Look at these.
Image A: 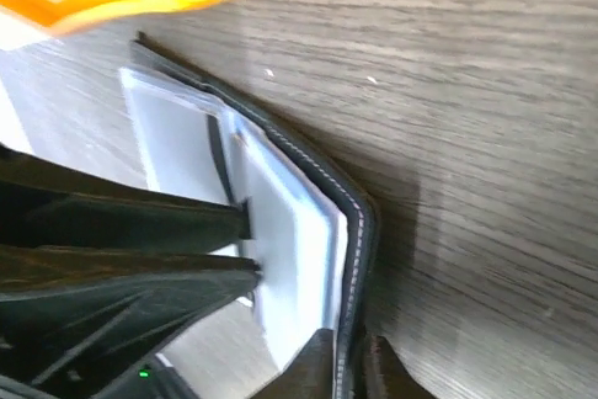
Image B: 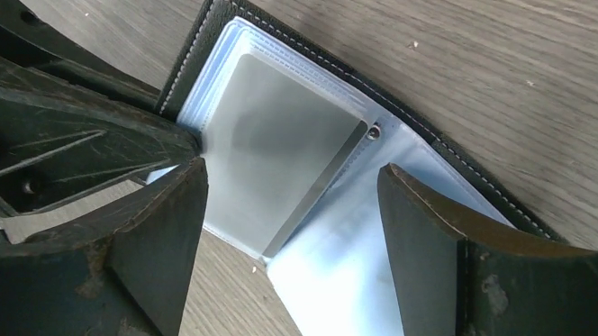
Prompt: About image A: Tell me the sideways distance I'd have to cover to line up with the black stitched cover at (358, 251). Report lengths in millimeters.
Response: right 3 mm

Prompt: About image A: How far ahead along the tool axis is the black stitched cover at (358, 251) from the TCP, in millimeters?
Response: 10 mm

